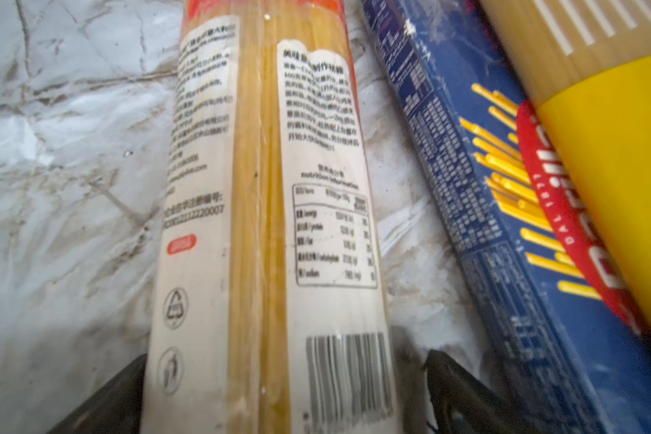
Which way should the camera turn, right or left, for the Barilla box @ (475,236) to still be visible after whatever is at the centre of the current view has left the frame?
right
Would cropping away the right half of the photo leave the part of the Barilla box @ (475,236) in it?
no
